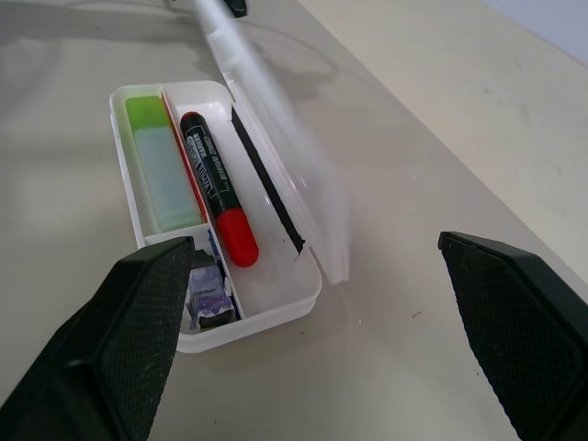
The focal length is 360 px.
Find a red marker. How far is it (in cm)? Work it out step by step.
Pixel: (207, 165)
Opposite edges: (205, 195), (231, 184)
Span in the image = √((231 − 205)² + (195 − 184)²) = 28 px
True span ≈ 1.8 cm
Depth = focal length × true span ÷ span in the image = 360 × 1.8 ÷ 28 = 23.1 cm
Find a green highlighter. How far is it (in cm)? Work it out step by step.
Pixel: (170, 193)
Opposite edges: (141, 168), (179, 156)
Span in the image = √((179 − 141)² + (168 − 156)²) = 40 px
True span ≈ 2.5 cm
Depth = focal length × true span ÷ span in the image = 360 × 2.5 ÷ 40 = 22.5 cm
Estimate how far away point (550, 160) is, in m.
0.353
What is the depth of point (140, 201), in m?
0.231
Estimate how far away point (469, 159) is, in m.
0.328
